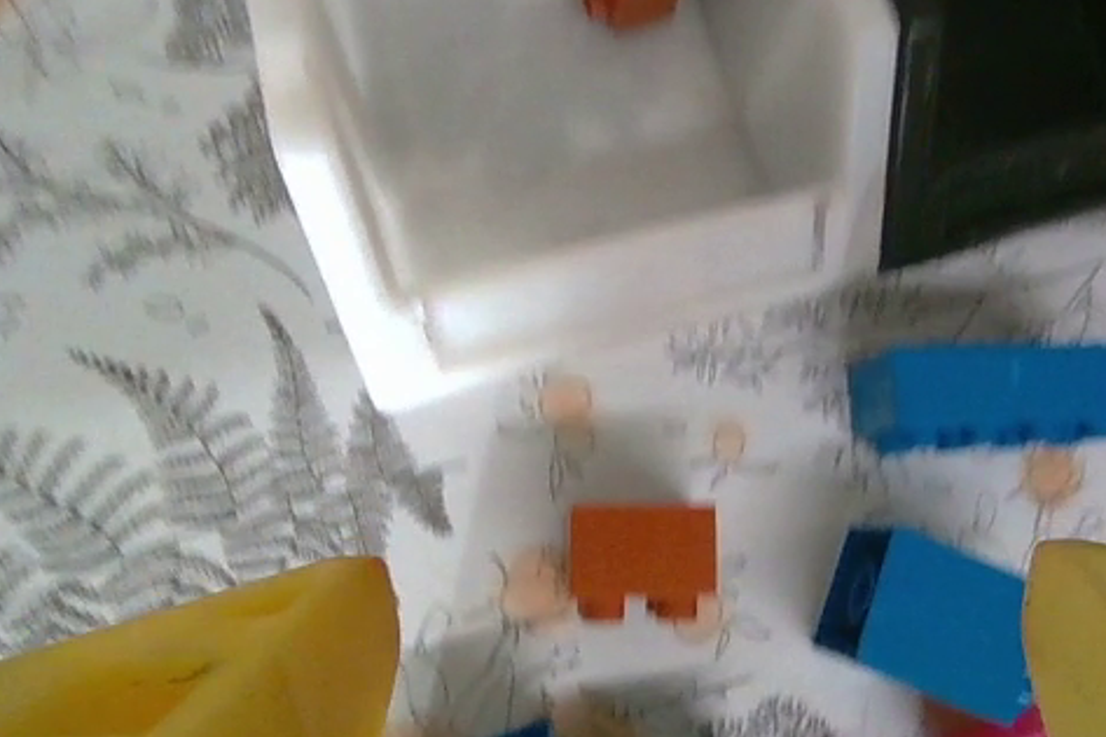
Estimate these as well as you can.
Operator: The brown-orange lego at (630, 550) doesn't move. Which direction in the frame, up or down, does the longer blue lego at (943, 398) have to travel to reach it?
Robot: down
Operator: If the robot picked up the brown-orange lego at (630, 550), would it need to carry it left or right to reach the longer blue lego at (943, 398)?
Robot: right
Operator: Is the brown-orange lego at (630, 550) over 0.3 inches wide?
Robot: Yes.
